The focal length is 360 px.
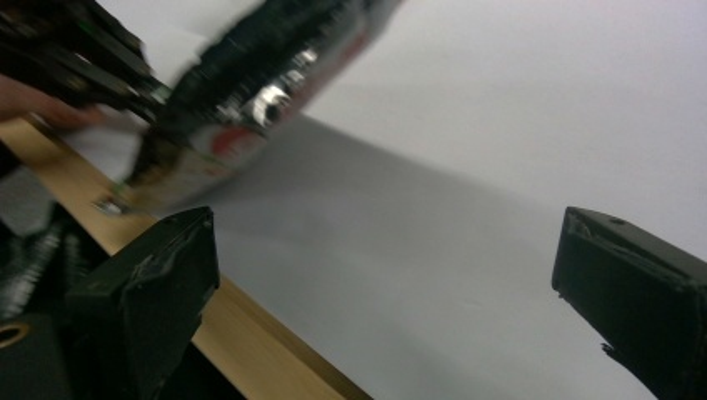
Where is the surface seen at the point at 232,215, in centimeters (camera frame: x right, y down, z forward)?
(-7.5, 1.0, 22.6)

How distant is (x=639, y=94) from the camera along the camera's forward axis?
235 mm

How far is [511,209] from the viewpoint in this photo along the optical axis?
7.89 inches

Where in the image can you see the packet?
(250, 92)

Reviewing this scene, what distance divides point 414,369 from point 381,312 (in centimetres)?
2.9

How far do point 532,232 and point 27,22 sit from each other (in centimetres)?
30.0

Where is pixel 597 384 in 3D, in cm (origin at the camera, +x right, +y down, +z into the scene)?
(10.1, 7.6, 14.8)

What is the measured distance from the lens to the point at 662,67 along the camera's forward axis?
0.808 ft

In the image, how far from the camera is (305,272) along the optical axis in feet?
0.644

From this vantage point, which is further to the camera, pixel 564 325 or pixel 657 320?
pixel 564 325

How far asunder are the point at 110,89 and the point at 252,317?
160 millimetres

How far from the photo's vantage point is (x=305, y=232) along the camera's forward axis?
0.693 feet

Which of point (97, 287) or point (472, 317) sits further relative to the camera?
point (472, 317)

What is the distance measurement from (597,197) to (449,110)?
10.5cm

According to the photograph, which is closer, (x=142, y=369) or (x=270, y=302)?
(x=142, y=369)

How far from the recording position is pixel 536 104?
24.2 cm

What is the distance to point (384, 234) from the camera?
0.202 metres

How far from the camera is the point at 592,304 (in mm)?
79
